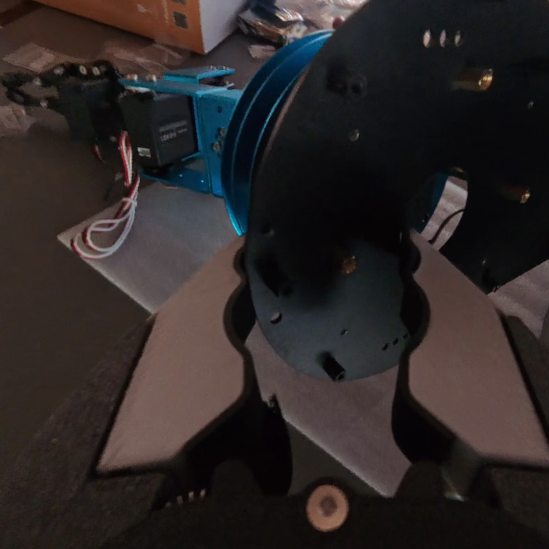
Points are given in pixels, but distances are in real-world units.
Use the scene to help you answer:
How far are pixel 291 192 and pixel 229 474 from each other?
67 millimetres

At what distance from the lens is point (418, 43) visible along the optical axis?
9.0 centimetres

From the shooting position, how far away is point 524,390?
0.066 meters

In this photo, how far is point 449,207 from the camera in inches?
12.83

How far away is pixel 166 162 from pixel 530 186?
0.648ft

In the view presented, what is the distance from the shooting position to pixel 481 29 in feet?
0.309

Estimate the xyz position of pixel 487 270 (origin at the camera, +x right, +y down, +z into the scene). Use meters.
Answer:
(0.116, -0.002, 0.185)

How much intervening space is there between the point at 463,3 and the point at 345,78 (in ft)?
0.129

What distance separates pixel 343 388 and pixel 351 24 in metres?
0.194

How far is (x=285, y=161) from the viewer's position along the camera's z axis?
0.094 metres

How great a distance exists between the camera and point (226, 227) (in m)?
0.292

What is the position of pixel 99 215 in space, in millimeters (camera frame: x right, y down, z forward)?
(-123, -43, 290)

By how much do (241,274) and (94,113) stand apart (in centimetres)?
20.5

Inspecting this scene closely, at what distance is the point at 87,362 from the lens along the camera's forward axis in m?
0.231

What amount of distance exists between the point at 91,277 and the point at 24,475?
0.212 metres

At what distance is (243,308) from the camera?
0.103 meters

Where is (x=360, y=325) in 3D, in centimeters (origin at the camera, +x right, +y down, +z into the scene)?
(3.4, 2.0, 13.9)

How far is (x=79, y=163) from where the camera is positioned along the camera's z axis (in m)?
0.322
